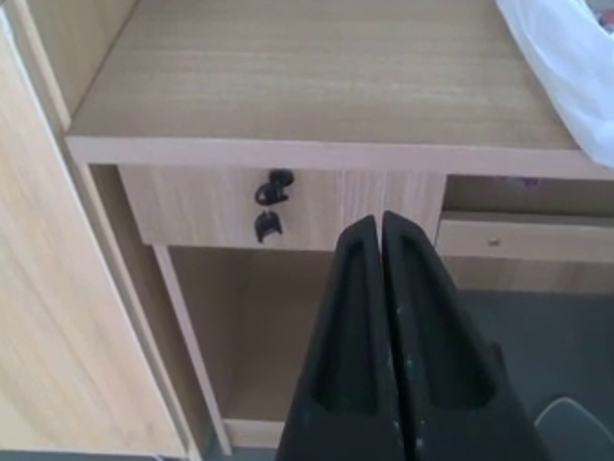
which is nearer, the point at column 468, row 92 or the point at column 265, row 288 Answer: The point at column 468, row 92.
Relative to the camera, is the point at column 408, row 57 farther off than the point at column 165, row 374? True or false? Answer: False.
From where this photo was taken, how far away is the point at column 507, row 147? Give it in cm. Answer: 50 centimetres.
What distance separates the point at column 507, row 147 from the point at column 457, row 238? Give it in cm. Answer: 13 centimetres.
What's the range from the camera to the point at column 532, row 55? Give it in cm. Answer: 51 centimetres.
